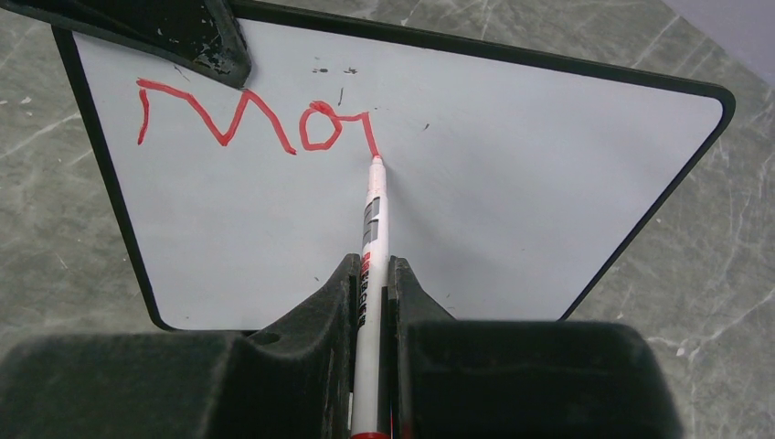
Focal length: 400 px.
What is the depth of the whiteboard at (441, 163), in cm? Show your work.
Physical span: about 29.8 cm
Opposite edges: (105, 175), (699, 154)
Apparent span = sqrt((699 - 105)^2 + (175 - 154)^2) = 594 px
Distance from the camera = focal length * physical span / apparent span = 400 * 29.8 / 594 = 20.1 cm
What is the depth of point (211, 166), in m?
0.183
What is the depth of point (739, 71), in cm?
50.0
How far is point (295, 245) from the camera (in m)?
0.224
